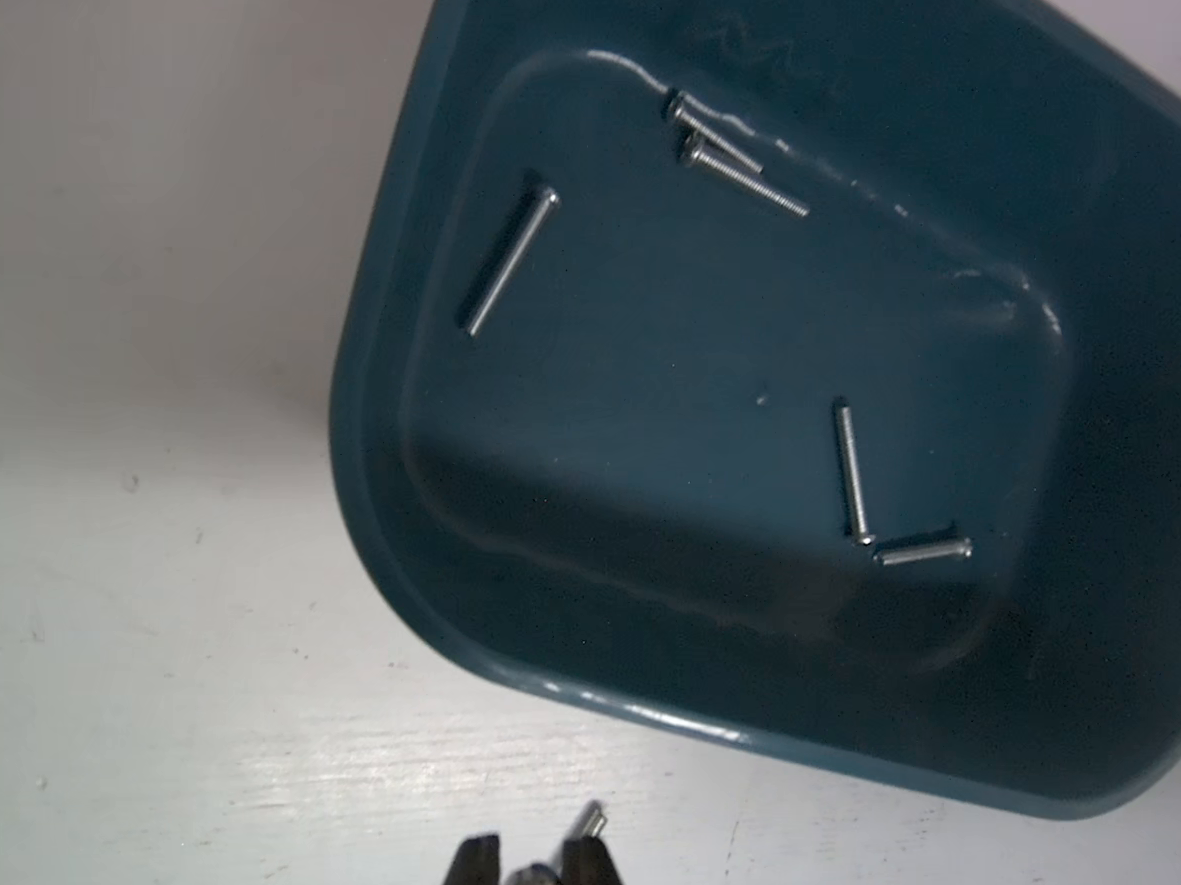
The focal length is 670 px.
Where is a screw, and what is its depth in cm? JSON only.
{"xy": [698, 155], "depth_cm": 19.4}
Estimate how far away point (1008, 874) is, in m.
0.262
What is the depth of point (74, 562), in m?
0.170
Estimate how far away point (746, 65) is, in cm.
18.3
